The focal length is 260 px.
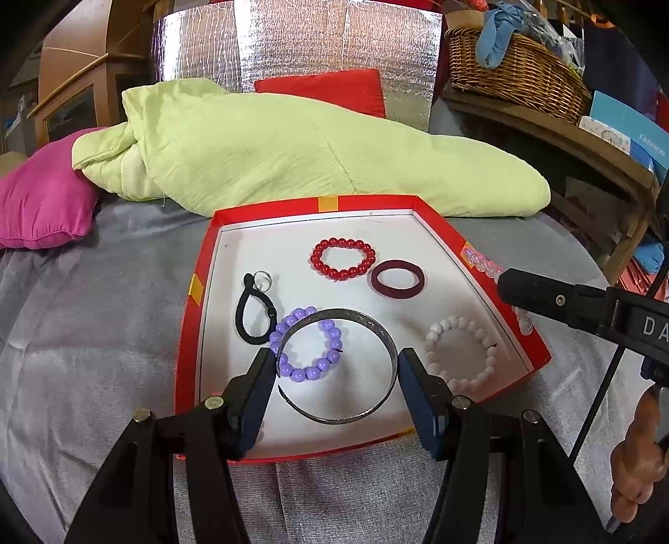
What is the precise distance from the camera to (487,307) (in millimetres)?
216

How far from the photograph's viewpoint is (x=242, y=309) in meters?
0.188

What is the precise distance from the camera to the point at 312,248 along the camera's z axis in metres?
0.268

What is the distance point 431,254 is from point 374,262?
2.89 inches

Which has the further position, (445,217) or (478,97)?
(478,97)

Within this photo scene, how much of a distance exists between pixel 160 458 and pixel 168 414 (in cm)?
11.5

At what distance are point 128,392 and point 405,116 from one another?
1.018m

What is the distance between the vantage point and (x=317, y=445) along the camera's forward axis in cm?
13.5

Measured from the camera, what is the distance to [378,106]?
0.678 metres

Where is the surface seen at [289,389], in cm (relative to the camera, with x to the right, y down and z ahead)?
(-3.0, 6.9, 16.1)

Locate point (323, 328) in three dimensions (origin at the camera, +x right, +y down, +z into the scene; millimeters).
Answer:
(-8, 31, 192)

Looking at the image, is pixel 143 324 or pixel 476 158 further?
pixel 476 158

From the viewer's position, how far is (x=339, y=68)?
628mm

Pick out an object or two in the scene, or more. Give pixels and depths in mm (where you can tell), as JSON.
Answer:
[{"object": "white bead bracelet", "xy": [435, 364]}, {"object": "black hair tie", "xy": [243, 322]}, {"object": "magenta pillow", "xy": [42, 201]}, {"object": "purple bead bracelet", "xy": [310, 373]}, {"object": "maroon ring", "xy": [397, 294]}, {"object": "red-rimmed white tray", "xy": [193, 310], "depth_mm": 184}]

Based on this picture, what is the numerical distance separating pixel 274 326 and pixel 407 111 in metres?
0.911

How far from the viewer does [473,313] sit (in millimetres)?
210

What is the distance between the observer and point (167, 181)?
10.15 inches

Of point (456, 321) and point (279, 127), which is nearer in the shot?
point (456, 321)
